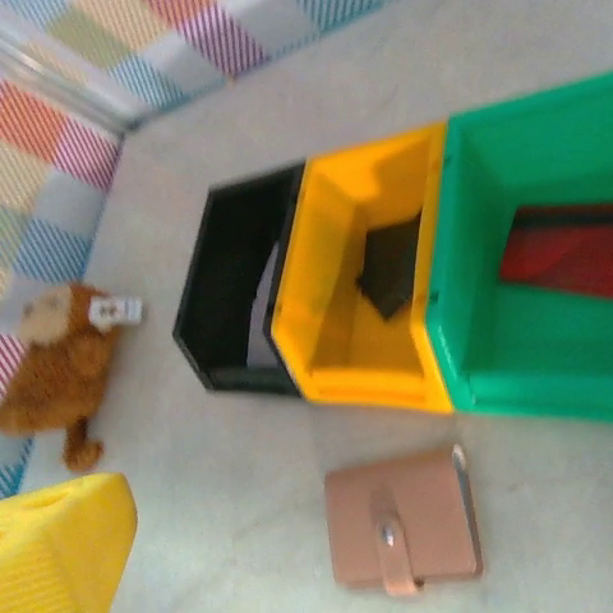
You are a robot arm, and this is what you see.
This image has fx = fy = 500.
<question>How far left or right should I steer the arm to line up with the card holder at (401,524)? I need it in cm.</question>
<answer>1.6 cm right</answer>
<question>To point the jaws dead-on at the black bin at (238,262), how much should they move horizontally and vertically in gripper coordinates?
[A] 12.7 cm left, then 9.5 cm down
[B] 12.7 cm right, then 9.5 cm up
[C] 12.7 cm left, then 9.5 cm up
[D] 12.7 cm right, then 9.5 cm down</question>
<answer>A</answer>
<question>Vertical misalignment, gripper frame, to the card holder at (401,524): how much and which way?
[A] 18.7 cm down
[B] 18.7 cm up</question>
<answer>A</answer>
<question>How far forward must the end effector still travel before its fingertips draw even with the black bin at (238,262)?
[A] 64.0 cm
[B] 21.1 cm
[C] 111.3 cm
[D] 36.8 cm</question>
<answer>D</answer>
